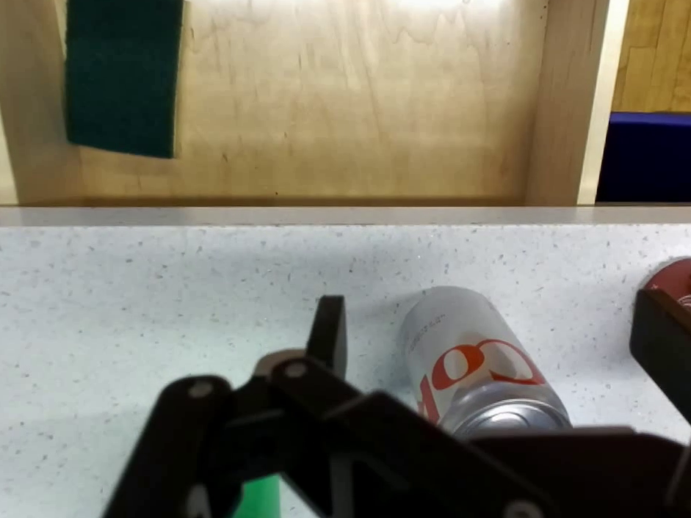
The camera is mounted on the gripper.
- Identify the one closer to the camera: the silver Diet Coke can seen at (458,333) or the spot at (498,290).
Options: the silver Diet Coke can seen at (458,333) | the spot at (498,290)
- the silver Diet Coke can seen at (458,333)
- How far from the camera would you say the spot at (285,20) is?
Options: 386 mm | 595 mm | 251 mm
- 386 mm
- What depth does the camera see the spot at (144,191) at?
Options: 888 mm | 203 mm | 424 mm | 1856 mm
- 424 mm
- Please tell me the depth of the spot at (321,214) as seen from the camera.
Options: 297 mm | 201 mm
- 297 mm
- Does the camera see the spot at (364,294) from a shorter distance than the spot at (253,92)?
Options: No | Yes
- Yes
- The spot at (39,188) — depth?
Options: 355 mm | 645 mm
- 355 mm
